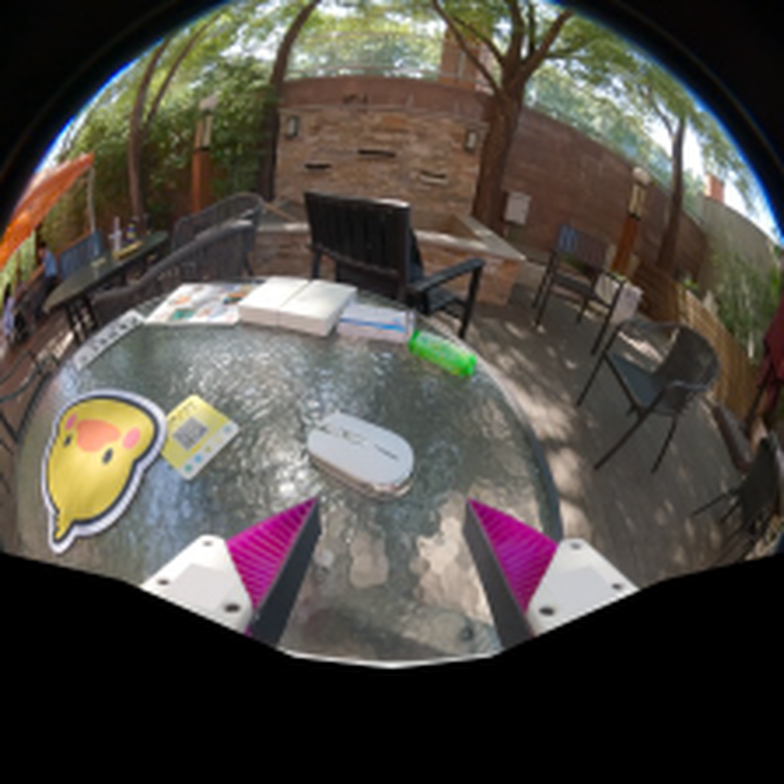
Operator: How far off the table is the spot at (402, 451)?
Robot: About 1.8 cm.
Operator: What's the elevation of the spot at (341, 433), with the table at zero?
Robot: About 1.9 cm.
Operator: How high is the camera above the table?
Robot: About 23.2 cm.
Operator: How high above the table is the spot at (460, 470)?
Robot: About 0.0 cm.
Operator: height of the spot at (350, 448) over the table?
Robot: About 1.8 cm.
